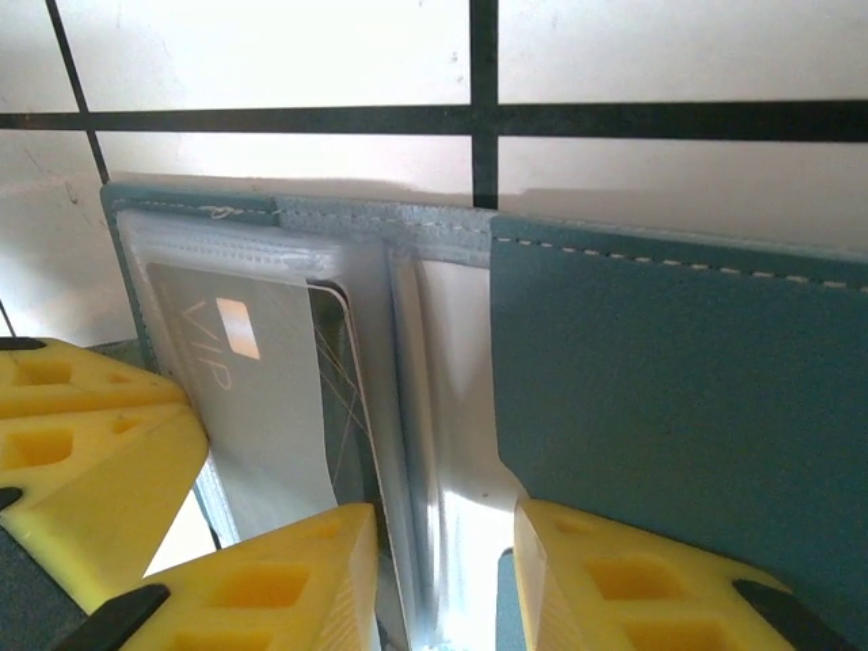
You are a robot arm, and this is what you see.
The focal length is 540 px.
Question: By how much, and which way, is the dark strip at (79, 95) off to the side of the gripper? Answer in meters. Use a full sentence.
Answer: The lateral shift required before the jaws line up with the dark strip at (79, 95) is 0.080 m left.

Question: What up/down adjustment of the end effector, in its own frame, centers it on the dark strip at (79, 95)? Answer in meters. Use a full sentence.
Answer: In the gripper's own frame, the vertical correction needed to align with the dark strip at (79, 95) is 0.067 m up.

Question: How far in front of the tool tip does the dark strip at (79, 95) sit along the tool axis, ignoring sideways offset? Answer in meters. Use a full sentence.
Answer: The along-axis distance from the fingertips to the dark strip at (79, 95) works out to 0.059 m.

